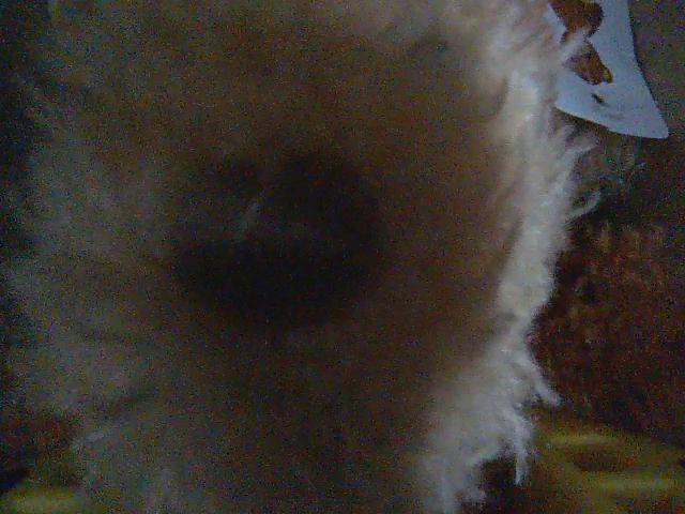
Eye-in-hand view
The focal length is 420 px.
> What's the z-distance of pixel (612, 449) from the camera?
[a] 131mm
[b] 68mm
b
> Camera distance of pixel (625, 498)?
[a] 96mm
[b] 247mm
[c] 154mm
[d] 59mm
d
> Could you estimate how far pixel (606, 443) is from the camera?
[a] 69mm
[b] 19mm
[c] 36mm
a
> How far away from the viewer does pixel (594, 488) sit?
[a] 21mm
[b] 35mm
[c] 58mm
[d] 98mm
c
> Can you estimate how far pixel (594, 488) is from pixel (612, 449)? (Unit: millimeters) A rough figure will do.
13mm.
